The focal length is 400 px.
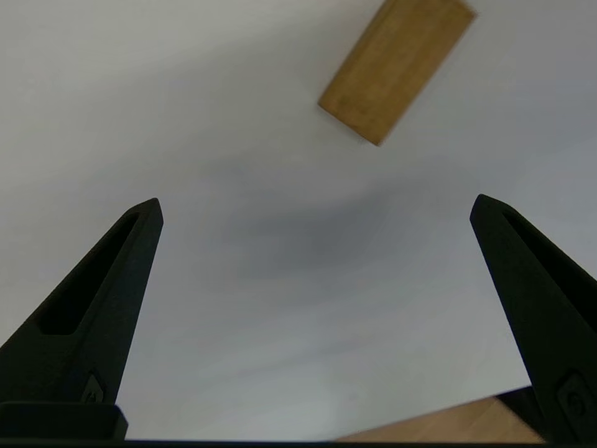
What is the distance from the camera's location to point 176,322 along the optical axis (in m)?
0.269

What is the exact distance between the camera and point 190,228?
0.245m

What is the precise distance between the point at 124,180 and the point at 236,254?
81 millimetres

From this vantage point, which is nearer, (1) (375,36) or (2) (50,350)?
(2) (50,350)

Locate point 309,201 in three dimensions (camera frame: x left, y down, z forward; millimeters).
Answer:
(-6, -14, 251)

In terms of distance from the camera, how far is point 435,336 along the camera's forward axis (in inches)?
12.22

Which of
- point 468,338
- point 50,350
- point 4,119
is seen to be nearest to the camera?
point 50,350

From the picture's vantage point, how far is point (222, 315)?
0.273m

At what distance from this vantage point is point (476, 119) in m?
0.248

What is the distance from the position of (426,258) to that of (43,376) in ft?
0.832

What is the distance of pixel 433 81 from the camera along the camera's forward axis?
0.235 metres

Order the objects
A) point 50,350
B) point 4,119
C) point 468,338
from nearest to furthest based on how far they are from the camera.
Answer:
point 50,350
point 4,119
point 468,338

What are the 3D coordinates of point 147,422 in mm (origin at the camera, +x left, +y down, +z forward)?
(116, 152, 299)

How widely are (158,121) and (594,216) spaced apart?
0.299 m

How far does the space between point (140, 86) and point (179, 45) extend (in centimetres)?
3.0

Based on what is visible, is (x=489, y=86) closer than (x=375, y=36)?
No

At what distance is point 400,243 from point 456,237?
0.040 m

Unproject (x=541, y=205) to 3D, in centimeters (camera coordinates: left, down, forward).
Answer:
(-16.5, -1.3, 28.1)

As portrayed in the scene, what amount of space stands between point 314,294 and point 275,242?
0.049 meters

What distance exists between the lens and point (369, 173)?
0.823ft

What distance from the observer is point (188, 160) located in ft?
0.749

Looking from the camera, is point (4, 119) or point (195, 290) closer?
point (4, 119)

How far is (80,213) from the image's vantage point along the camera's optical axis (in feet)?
0.752
